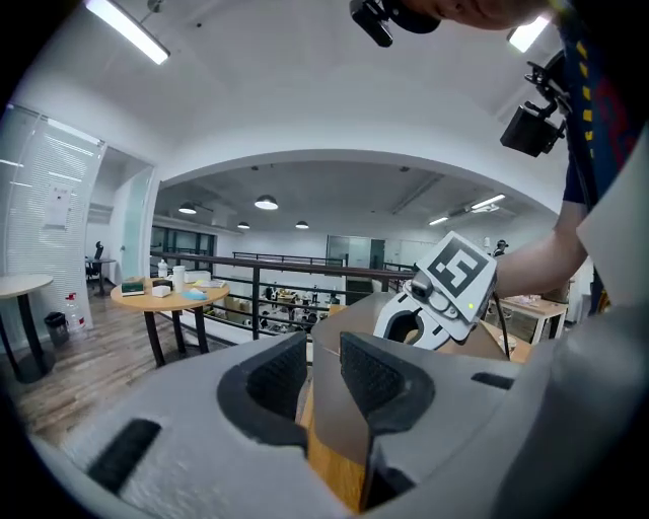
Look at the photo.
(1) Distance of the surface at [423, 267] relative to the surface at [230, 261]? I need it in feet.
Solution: 5.7
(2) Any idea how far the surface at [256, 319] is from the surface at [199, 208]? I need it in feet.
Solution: 15.3
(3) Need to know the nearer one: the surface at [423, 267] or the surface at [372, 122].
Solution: surface at [423, 267]
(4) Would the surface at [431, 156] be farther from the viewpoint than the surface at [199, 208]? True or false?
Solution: False
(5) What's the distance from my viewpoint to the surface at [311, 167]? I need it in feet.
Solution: 12.4
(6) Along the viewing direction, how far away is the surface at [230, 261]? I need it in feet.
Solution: 4.9
